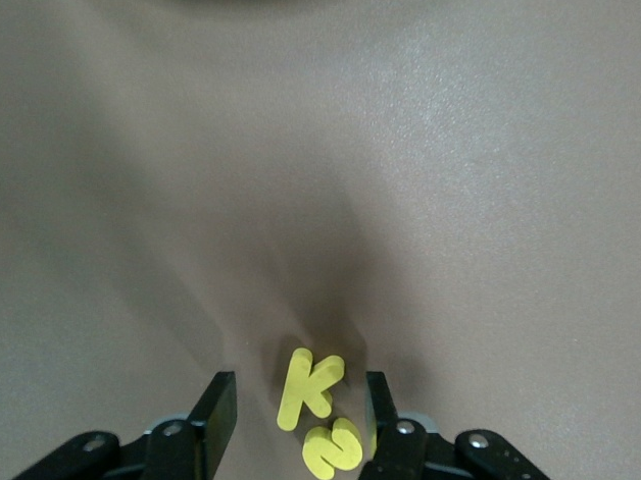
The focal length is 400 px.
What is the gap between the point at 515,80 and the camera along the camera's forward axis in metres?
0.140

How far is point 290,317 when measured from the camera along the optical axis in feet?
0.523

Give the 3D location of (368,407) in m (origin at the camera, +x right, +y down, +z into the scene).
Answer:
(0.018, 0.062, 0.145)

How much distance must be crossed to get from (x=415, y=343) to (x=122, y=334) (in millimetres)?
121

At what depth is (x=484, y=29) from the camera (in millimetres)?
138

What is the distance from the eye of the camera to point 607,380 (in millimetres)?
155

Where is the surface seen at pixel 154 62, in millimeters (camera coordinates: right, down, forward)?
(-62, -66, 147)

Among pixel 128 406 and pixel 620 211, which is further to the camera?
pixel 128 406

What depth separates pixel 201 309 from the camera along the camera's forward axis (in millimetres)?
161

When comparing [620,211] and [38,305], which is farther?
[38,305]

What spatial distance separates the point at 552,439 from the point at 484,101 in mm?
139

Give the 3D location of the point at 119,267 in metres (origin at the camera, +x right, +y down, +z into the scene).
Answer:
(-0.082, 0.011, 0.161)

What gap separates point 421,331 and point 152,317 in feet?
0.360

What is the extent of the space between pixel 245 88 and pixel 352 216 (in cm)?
6.2

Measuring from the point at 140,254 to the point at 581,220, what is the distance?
6.73 inches

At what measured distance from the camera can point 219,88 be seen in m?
0.147

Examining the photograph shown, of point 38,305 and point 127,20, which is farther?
point 38,305

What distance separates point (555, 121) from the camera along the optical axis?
0.141 meters

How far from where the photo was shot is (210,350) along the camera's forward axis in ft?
0.538

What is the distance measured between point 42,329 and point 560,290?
0.212 metres

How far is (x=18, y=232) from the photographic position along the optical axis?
0.161 m
